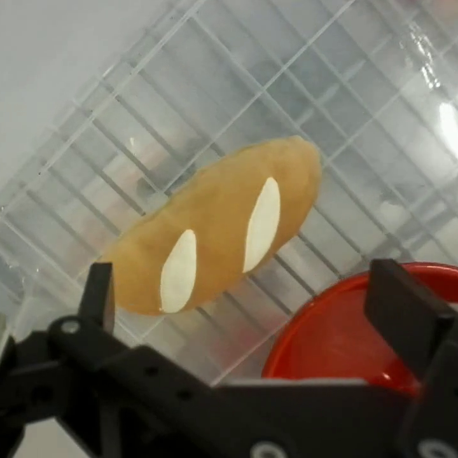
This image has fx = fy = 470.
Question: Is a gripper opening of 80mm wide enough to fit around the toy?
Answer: Yes.

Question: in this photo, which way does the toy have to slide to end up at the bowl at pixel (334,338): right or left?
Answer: Right.

